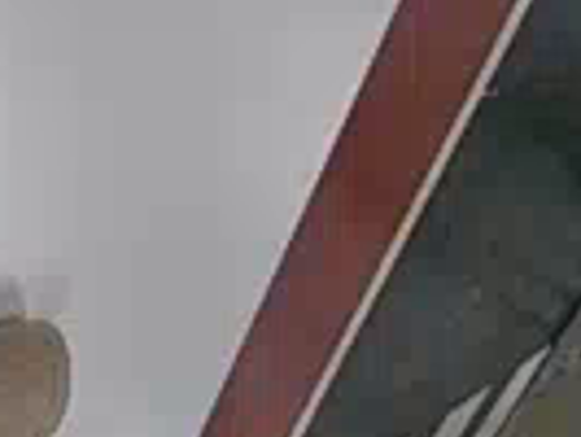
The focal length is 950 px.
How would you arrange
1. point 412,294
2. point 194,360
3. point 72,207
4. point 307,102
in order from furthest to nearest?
1. point 412,294
2. point 194,360
3. point 307,102
4. point 72,207

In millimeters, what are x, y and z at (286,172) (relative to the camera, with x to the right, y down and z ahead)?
(-4, -25, 524)

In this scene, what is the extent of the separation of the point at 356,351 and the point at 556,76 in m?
1.220

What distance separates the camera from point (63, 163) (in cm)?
37.2

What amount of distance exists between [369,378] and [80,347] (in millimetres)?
3478

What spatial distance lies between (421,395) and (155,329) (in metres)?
4.240

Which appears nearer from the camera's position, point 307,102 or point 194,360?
point 307,102

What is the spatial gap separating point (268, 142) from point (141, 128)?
4.12 inches

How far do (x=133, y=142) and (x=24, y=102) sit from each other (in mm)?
73

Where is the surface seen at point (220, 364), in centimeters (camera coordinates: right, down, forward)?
(-4.6, 9.1, 60.7)

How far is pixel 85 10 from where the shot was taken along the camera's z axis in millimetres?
331

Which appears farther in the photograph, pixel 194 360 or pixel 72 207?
pixel 194 360

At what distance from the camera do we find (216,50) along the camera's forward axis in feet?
1.340

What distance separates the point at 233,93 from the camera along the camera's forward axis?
1.438 feet

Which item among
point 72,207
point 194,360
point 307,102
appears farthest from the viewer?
point 194,360

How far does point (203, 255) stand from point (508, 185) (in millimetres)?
3514

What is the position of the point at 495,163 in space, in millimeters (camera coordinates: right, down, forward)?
(717, -206, 3627)

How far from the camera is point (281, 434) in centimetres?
348.3

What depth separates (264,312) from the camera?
109.67 inches

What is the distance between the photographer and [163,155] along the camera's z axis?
425mm

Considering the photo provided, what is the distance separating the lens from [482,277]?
4334 mm

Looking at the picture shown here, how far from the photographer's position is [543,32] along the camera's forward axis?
3.252 meters
